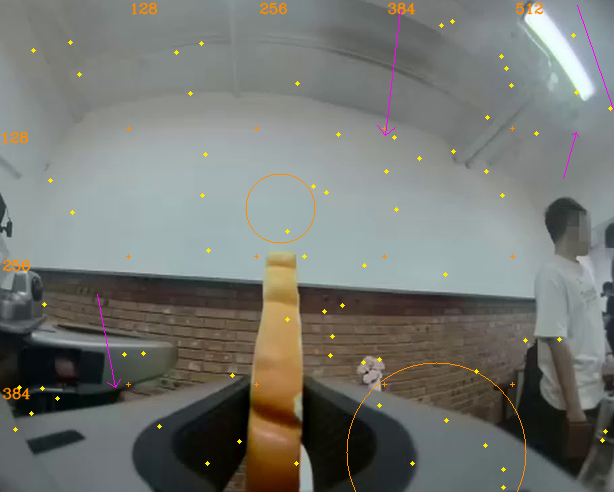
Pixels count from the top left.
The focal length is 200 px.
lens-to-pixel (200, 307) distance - 37.3 inches
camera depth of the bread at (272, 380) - 3.1 inches
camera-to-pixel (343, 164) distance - 54.2 inches
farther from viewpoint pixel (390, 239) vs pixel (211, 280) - pixel (390, 239)
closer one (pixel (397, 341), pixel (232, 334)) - pixel (232, 334)
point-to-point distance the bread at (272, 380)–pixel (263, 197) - 44.2 inches
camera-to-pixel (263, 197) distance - 44.4 inches
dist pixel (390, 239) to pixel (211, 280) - 42.2 inches
